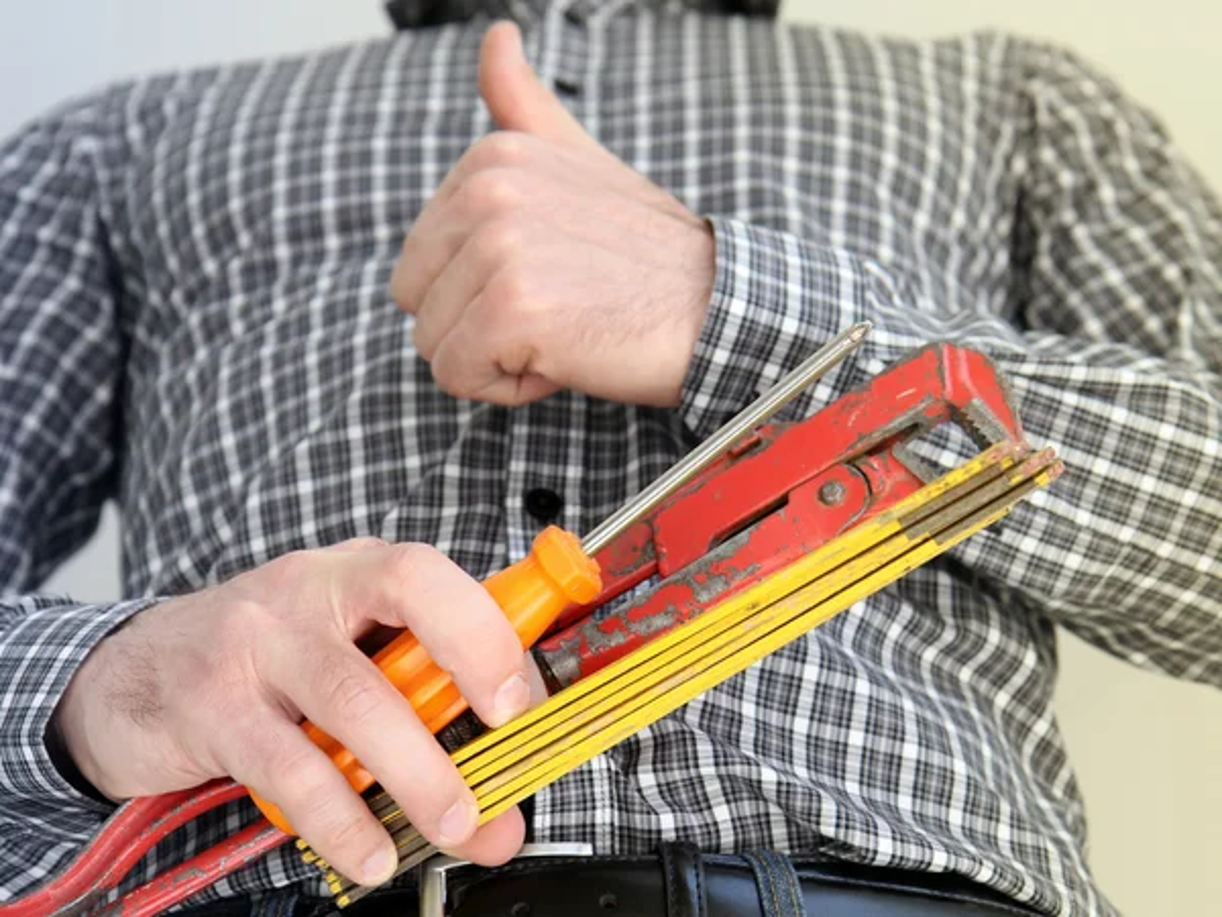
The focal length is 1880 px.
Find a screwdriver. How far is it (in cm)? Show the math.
Pixel: (557, 573)
Opposite edges: (263, 812), (868, 322)
Span in the image = sqrt((868 - 263)^2 + (812 - 322)^2) = 779 px
True span ≈ 21.4 cm
Depth = focal length * true span / span in the image = 1880 * 21.4 / 779 = 51.6 cm
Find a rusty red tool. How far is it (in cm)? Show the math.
Pixel: (779, 504)
Opposite edges: (534, 655), (990, 365)
Span in the image = sqrt((990 - 534)^2 + (655 - 365)^2) = 540 px
True span ≈ 15.2 cm
Depth = focal length * true span / span in the image = 1880 * 15.2 / 540 = 52.9 cm
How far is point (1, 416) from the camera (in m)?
0.792
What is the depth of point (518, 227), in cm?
63.5
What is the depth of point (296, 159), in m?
0.790
